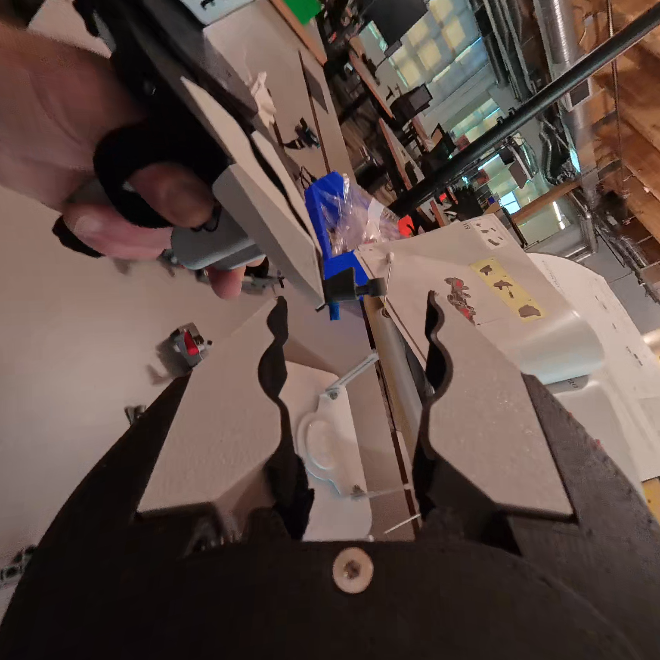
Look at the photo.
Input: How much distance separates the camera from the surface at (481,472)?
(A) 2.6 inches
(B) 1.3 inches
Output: (A) 2.6 inches
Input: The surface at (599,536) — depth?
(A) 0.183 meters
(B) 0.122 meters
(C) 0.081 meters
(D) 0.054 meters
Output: (D) 0.054 meters
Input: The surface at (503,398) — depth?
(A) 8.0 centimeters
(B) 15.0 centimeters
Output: (A) 8.0 centimeters
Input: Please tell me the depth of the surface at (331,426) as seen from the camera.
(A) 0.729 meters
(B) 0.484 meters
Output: (B) 0.484 meters
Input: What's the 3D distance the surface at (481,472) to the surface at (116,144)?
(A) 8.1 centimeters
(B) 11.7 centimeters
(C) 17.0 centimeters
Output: (C) 17.0 centimeters
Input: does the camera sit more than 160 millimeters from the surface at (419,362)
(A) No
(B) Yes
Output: (B) Yes
